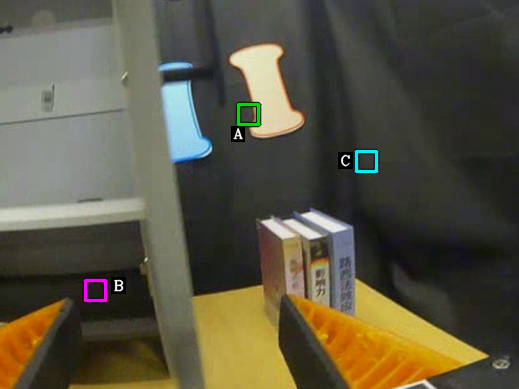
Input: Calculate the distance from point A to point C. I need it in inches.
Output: 14.0 inches
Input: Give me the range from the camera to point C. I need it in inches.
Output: 44.5 inches
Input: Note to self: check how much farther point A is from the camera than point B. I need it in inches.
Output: 16.9 inches
